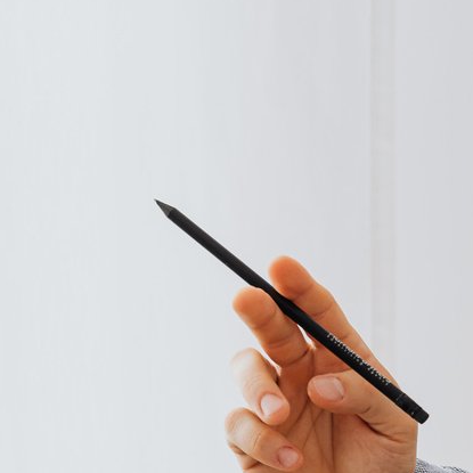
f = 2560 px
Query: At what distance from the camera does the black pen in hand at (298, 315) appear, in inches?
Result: Approximately 43.1 inches
